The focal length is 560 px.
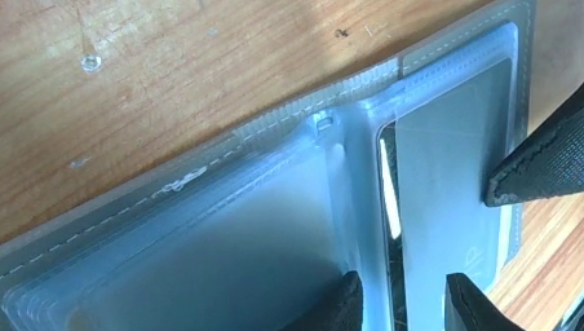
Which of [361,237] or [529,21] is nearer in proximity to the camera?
[361,237]

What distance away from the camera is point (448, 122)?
146 mm

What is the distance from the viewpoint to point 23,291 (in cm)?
9.7

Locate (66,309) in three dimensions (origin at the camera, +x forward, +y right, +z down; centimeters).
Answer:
(10.0, -3.7, 2.4)

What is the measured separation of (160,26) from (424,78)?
65 mm

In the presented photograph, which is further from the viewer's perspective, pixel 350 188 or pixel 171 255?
pixel 350 188

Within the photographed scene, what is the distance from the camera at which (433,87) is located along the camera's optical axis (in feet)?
0.456

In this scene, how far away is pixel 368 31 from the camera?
0.129 meters

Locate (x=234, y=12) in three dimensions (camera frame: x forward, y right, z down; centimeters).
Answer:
(10.7, -1.0, -2.7)

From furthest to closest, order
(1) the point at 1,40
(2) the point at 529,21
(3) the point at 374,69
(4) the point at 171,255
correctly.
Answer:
(2) the point at 529,21 → (3) the point at 374,69 → (4) the point at 171,255 → (1) the point at 1,40

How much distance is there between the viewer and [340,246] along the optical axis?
136 millimetres

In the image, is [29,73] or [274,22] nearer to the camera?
[29,73]

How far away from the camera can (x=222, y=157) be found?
0.114m

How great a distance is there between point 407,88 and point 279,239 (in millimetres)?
48

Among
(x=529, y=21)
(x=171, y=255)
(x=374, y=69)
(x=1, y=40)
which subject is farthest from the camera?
(x=529, y=21)

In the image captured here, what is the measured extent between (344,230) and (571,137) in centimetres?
7.5

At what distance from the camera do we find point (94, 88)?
97mm

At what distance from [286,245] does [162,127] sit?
0.122 ft

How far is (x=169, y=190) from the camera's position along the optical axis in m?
0.109

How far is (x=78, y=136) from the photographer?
9.8cm

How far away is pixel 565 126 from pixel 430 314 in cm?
7.1

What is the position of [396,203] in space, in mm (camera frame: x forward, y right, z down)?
(141, 27, 10)

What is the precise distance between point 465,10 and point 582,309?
25.1 cm
